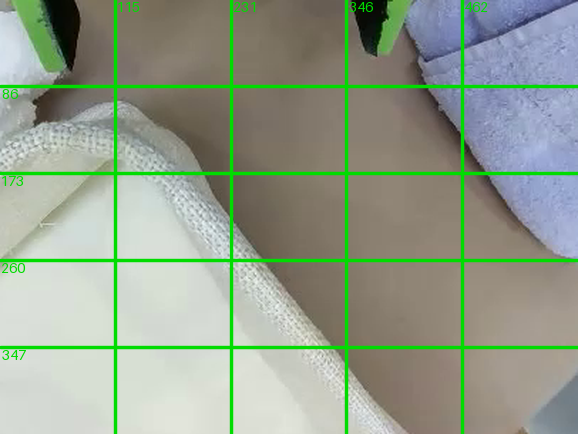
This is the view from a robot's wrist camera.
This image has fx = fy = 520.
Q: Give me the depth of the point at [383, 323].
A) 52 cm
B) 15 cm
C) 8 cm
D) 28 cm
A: D)
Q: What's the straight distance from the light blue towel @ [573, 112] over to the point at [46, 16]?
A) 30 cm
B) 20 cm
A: B)
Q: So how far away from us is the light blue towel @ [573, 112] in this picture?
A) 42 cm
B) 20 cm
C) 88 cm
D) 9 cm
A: B)
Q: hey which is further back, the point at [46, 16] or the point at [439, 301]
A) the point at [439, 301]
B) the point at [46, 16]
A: A)
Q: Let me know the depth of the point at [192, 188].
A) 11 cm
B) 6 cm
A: A)
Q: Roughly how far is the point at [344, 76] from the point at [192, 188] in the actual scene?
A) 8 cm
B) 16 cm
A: B)
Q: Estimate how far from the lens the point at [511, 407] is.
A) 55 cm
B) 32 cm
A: B)
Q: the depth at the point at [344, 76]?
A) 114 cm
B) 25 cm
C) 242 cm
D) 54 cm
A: B)
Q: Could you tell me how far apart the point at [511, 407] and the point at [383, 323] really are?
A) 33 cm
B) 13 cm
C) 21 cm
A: B)
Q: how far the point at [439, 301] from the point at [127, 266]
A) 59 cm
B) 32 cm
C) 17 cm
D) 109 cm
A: C)
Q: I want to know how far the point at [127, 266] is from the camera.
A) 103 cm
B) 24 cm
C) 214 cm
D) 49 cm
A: B)
